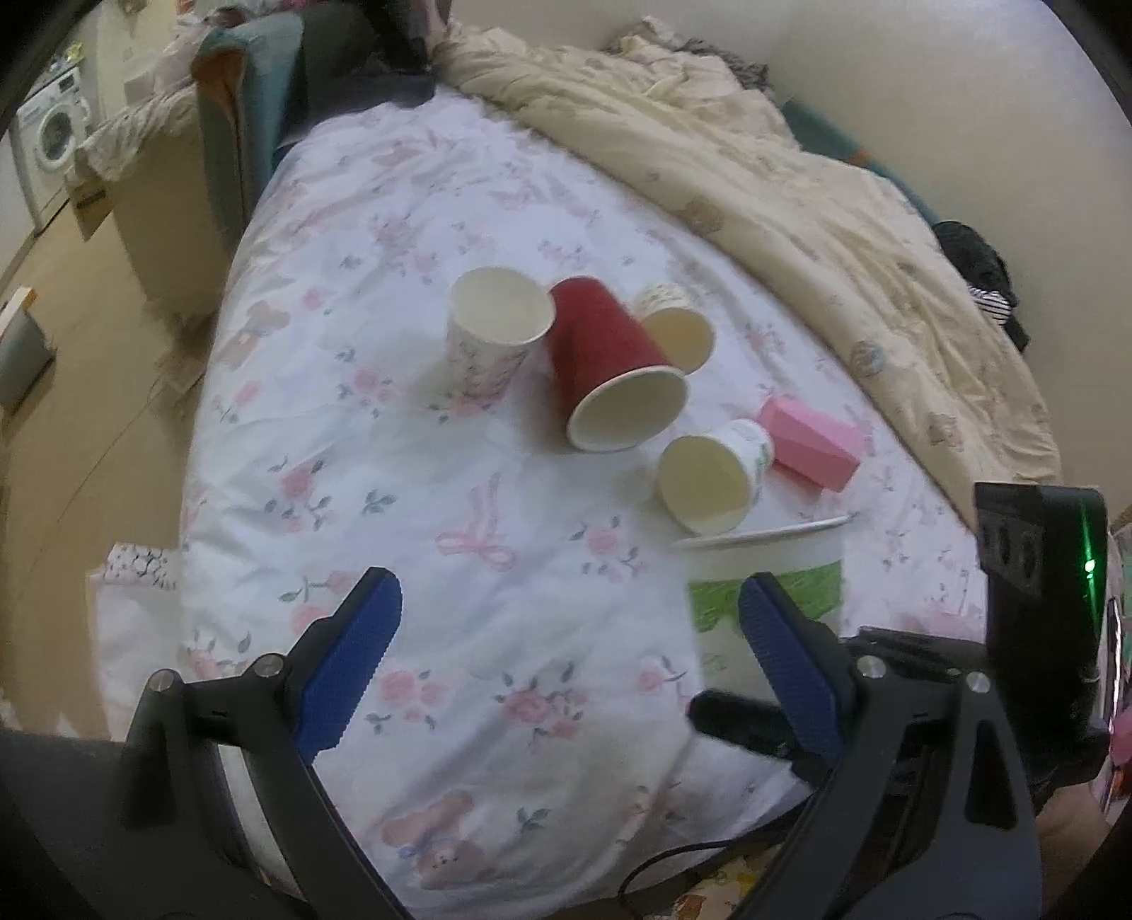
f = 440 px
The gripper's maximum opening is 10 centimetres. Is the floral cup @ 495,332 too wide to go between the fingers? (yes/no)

No.

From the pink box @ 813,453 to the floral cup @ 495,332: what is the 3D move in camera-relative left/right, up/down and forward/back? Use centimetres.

26 centimetres to the left, 7 centimetres up, 9 centimetres back.

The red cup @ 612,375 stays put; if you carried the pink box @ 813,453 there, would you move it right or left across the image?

Left.

